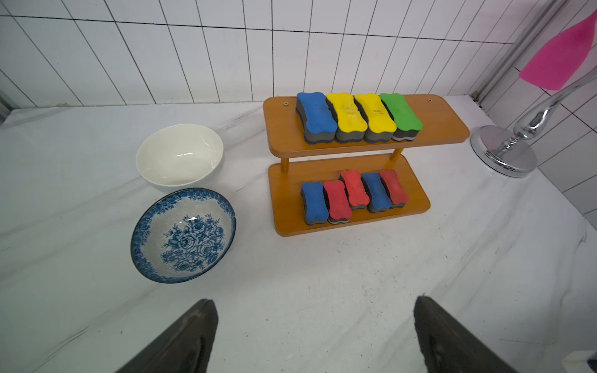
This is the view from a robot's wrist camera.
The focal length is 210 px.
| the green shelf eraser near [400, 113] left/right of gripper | right |
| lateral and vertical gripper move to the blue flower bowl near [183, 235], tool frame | 0.181 m left, then 0.106 m down |
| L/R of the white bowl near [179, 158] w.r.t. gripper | left |
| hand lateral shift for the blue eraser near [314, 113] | 0.007 m right |
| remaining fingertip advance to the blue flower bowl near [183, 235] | 0.178 m |
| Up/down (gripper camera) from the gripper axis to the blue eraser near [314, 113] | up |
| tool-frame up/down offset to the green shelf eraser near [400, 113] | 0.045 m up |
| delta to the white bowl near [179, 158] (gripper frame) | 0.221 m left, then 0.033 m down, then 0.278 m forward |
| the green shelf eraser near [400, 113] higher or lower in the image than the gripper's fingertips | higher |
